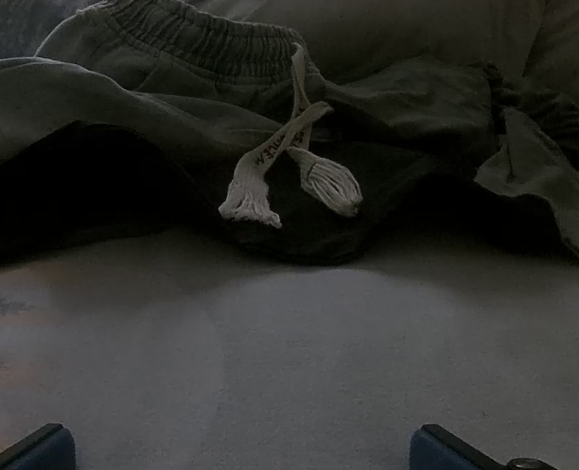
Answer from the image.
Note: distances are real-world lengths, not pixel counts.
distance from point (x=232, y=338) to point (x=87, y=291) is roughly 0.066 meters
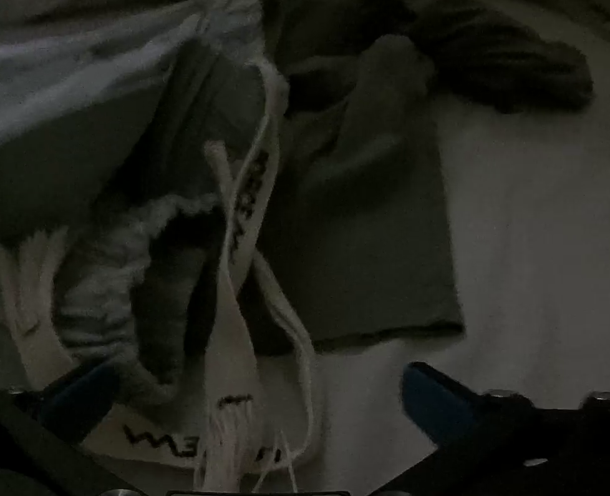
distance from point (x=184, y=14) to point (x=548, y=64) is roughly 0.287 meters
